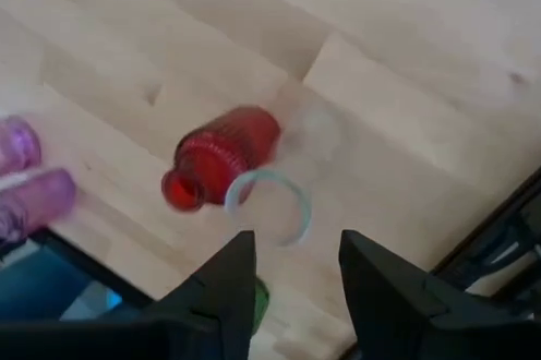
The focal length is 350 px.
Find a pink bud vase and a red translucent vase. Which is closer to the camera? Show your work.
Pink bud vase: pixel (36, 202), depth ≈ 36.4 cm
Red translucent vase: pixel (228, 147), depth ≈ 23.2 cm
Compare the depths: 23.2 < 36.4
Closer: red translucent vase
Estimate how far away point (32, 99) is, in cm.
38.3
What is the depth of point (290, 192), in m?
0.330
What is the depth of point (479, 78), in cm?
24.7
